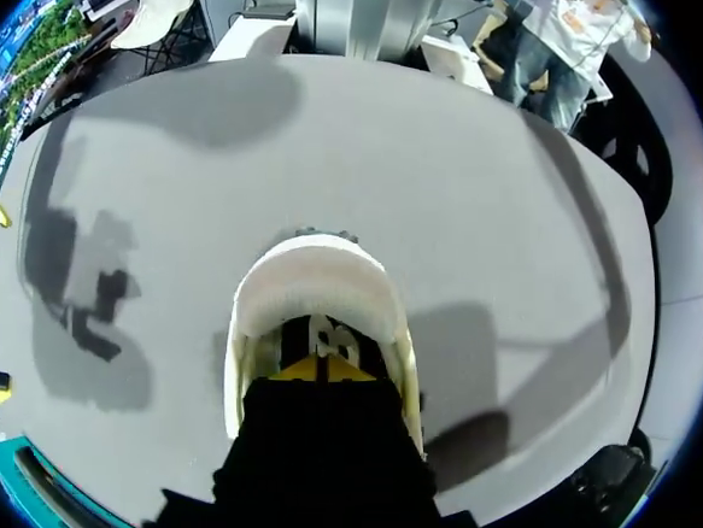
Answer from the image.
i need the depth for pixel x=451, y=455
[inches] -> 6.5 inches.
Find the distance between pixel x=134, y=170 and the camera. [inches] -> 6.6 inches.
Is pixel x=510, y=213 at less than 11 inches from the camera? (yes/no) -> Yes.
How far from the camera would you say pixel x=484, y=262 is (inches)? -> 7.8 inches.
